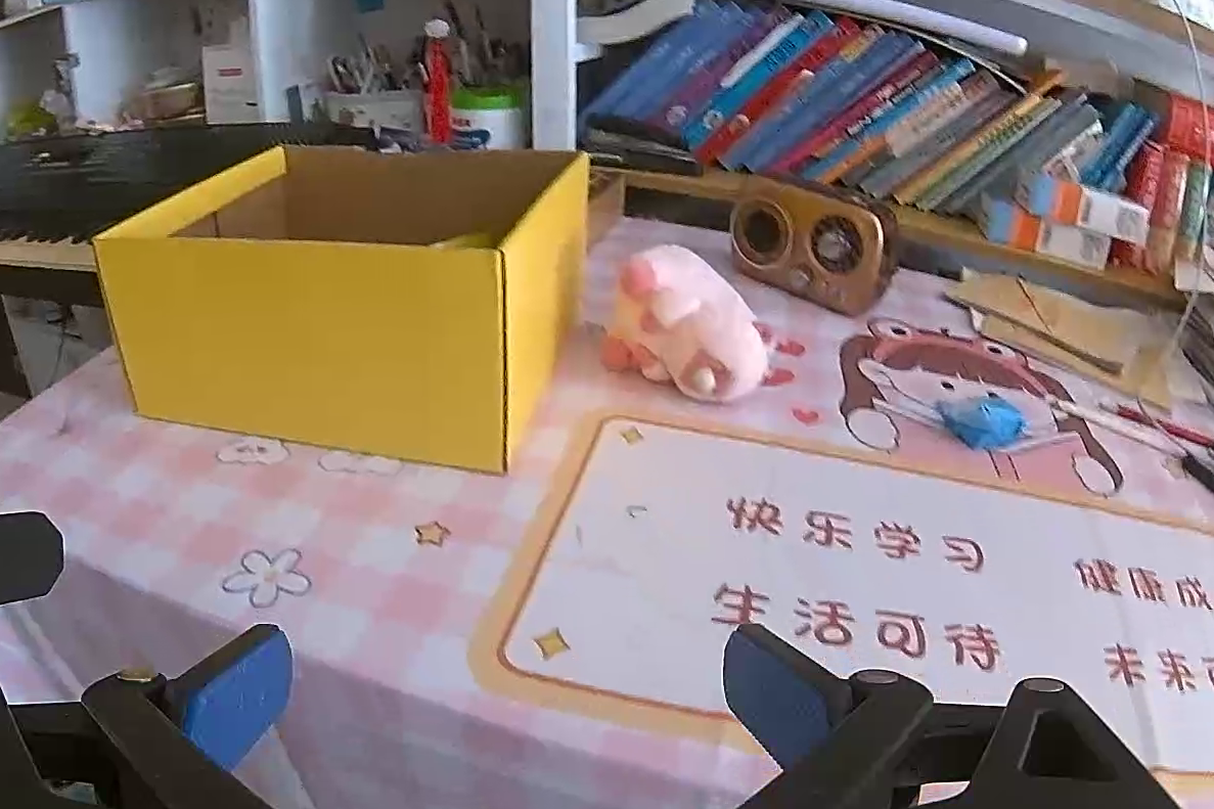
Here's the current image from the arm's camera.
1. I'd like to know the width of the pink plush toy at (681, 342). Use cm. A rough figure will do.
10 cm
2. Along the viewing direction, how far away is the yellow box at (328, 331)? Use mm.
366 mm
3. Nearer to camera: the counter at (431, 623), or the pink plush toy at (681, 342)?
the counter
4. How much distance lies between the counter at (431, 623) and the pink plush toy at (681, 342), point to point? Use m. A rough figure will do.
0.22 m
